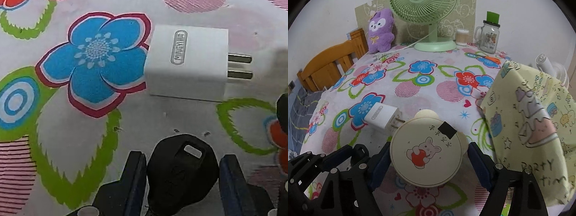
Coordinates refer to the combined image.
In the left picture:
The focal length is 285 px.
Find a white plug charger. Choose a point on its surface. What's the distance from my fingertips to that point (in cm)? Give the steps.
Where the fingertips would meet: at (179, 161), depth ~ 13.1 cm
White plug charger: at (188, 62), depth ~ 15.3 cm
Ahead = object depth - fingertip depth = 15.3 - 13.1 = 2.2 cm
Right of the fingertips ~ 0.5 cm
Down from the fingertips ~ -4.8 cm
Total distance = sqrt(ahead**2 + right**2 + down**2) = sqrt(2.2**2 + 0.5**2 + (-4.8)**2) = 5.3 cm
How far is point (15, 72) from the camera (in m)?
0.181
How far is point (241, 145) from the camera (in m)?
0.149
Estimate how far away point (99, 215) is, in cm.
7.1
